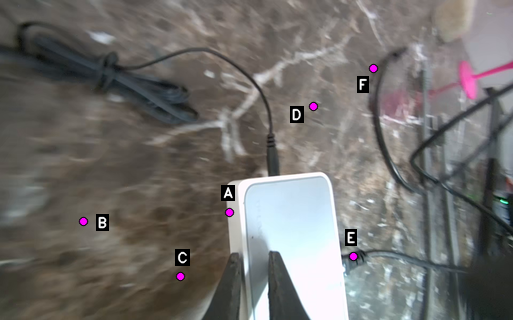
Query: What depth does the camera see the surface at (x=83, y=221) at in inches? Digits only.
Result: 3.3
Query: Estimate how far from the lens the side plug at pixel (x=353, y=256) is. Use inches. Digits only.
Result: 5.8
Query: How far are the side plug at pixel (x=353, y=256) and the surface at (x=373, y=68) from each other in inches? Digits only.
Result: 7.6
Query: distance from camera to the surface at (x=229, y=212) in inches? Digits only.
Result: 4.0
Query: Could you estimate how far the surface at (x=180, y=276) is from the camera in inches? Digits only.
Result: 3.8
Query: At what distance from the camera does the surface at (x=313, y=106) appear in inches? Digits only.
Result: 6.2
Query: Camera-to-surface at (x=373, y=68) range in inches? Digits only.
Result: 8.2
